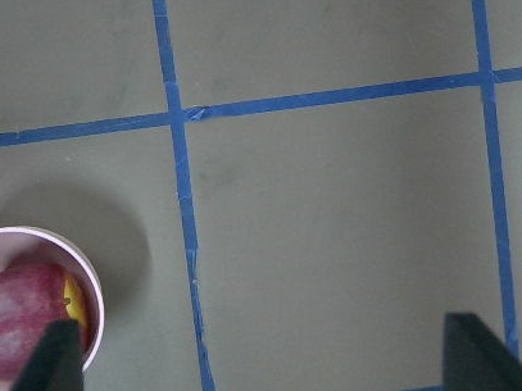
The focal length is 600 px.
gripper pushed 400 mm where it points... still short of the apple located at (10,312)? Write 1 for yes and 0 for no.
0
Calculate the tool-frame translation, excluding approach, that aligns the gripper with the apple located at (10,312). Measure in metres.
0.145 to the left and 0.092 down
